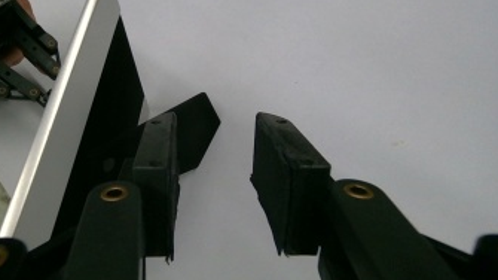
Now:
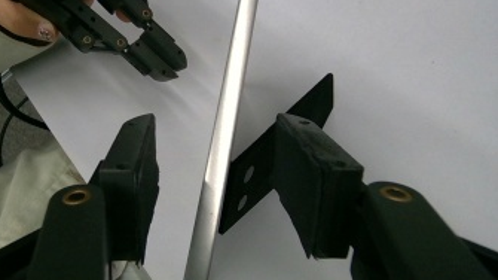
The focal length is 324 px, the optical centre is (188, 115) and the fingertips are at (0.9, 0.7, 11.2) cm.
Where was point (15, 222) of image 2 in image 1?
out of view
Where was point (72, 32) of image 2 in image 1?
out of view
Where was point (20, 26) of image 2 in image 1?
out of view
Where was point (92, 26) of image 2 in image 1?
[7, 79]
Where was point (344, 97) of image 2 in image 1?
[230, 113]
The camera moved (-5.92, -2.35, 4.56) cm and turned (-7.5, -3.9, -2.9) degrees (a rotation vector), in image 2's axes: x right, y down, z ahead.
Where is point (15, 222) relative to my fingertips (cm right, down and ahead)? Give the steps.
Same point in image 1: out of view, so can't triangulate
Depth by eye ≈ 26.5 cm
Right of the camera ≈ -14.3 cm
Down from the camera ≈ 8.8 cm
From the fingertips = (right, down, depth) - fingertips = (-14.3, 8.8, 26.5) - (0.9, 0.7, 11.2) = (-15.2, 8.1, 15.3) cm
Between the fingers? no
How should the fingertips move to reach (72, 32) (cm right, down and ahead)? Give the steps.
Same point in image 1: out of view, so can't triangulate
Depth by eye ≈ 22.4 cm
Right of the camera = (x - centre x) * depth / focal length = (72 - 188) * 22.4 / 324 = -8.0 cm
Down from the camera = (y - centre y) * depth / focal length = (32 - 115) * 22.4 / 324 = -5.7 cm
From the fingertips = (right, down, depth) - fingertips = (-8.0, -5.7, 22.4) - (0.9, 0.7, 11.2) = (-8.9, -6.4, 11.2) cm
Between the fingers? no
